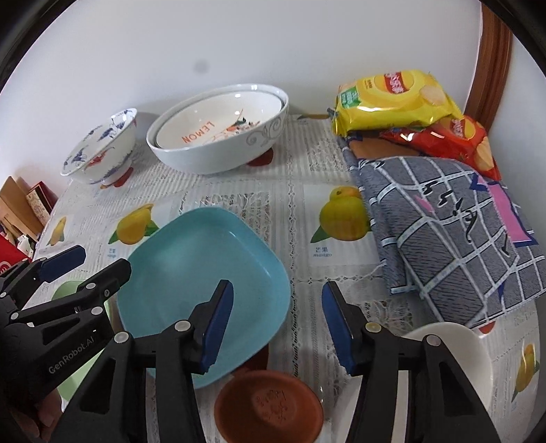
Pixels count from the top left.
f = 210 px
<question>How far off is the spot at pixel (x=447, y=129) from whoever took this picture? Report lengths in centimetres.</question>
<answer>20.8</answer>
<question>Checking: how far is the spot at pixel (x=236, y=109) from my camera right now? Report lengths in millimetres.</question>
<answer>314</answer>
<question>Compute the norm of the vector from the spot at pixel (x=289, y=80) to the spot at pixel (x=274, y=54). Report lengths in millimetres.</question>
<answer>55</answer>
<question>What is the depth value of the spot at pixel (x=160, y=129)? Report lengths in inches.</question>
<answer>10.2</answer>
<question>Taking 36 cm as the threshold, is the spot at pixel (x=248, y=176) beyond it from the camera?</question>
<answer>nope</answer>
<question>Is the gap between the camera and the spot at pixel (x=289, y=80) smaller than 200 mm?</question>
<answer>nope</answer>
